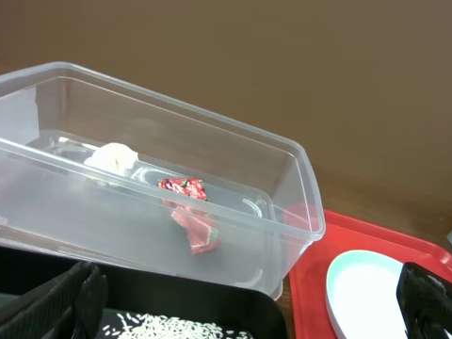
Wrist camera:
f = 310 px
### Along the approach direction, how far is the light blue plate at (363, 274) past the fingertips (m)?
0.210

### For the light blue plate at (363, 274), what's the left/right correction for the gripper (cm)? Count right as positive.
13.7

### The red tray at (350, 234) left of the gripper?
No.

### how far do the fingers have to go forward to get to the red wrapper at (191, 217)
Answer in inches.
4.9

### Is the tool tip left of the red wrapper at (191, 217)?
No.

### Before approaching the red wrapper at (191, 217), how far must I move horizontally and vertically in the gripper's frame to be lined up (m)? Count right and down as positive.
-0.046, 0.065

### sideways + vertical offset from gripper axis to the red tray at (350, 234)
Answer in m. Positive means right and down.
0.144, 0.209

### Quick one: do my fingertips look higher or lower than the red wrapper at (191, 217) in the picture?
Lower.

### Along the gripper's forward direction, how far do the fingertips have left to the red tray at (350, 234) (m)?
0.289

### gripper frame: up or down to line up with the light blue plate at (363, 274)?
down

